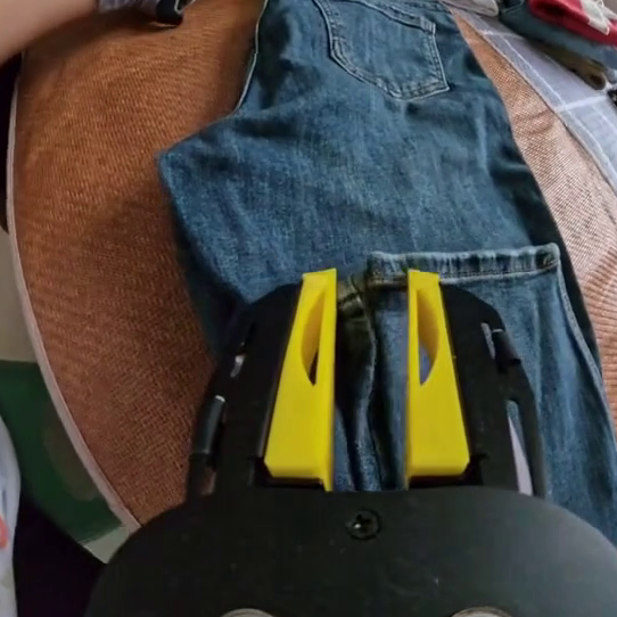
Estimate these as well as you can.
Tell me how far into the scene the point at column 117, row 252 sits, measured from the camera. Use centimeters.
24.2
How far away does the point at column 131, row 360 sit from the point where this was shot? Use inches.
8.9
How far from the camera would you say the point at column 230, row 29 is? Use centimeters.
33.1
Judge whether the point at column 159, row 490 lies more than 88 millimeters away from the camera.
yes
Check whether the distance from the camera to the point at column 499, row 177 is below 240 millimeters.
no
